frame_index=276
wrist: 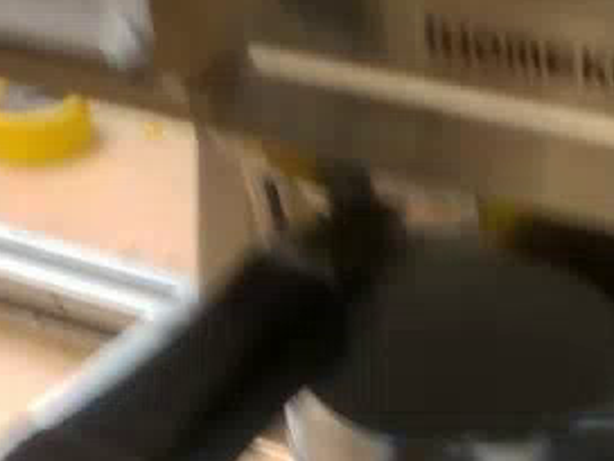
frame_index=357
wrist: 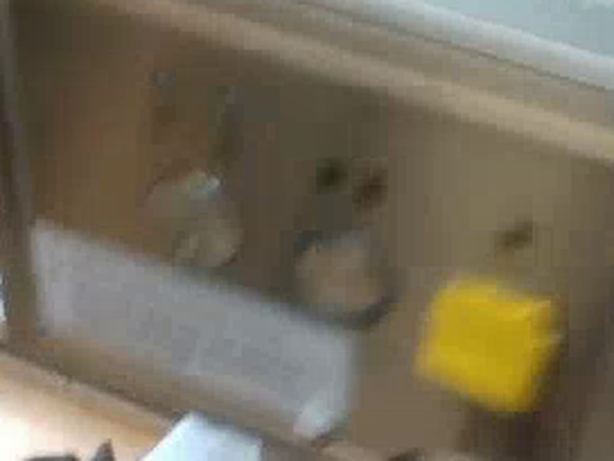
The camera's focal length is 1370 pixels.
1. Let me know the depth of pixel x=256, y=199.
around 24.5 centimeters
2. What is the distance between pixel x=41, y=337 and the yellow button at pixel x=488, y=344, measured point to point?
around 10.3 centimeters
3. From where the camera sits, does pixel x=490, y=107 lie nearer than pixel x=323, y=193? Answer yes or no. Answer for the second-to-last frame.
yes
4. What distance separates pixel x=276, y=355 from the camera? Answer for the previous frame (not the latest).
around 23.8 centimeters
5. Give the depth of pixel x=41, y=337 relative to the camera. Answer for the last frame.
around 29.2 centimeters
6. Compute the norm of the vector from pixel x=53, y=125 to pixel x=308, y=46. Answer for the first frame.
around 52.2 centimeters
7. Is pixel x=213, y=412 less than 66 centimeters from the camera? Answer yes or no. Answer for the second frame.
yes
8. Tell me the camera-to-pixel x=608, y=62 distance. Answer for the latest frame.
around 20.9 centimeters
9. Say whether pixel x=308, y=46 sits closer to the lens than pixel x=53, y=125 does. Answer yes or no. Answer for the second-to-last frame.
yes
